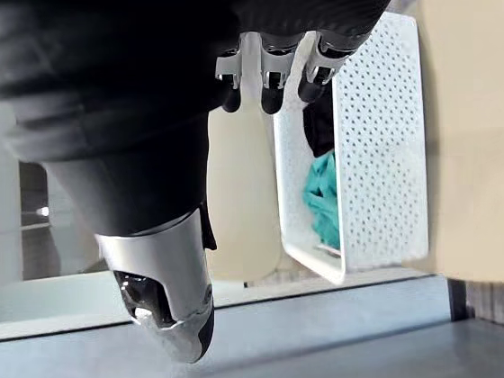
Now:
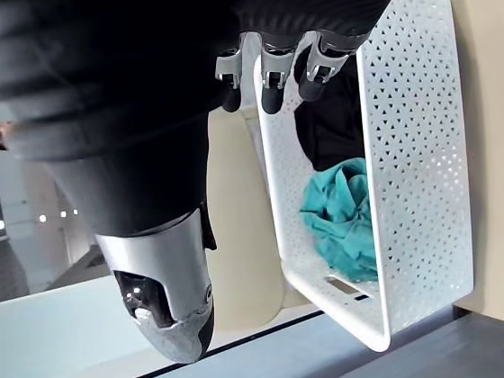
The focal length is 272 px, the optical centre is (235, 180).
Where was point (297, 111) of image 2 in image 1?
[305, 107]
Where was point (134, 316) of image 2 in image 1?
on the gripper
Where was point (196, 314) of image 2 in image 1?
on the gripper
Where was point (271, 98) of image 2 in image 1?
on the gripper
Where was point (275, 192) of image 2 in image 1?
[281, 175]
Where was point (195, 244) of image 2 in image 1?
on the gripper
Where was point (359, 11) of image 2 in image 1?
on the gripper
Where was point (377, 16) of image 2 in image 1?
on the gripper
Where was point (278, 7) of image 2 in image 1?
on the gripper
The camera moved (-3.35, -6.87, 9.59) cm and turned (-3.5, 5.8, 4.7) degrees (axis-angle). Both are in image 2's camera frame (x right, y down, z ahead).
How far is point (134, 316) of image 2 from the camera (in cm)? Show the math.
In image 1: it moves with the camera, so can't triangulate
Depth by eye ~ 7.3 cm
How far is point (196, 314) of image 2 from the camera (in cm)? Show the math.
In image 1: it moves with the camera, so can't triangulate
Depth by eye ~ 7.6 cm
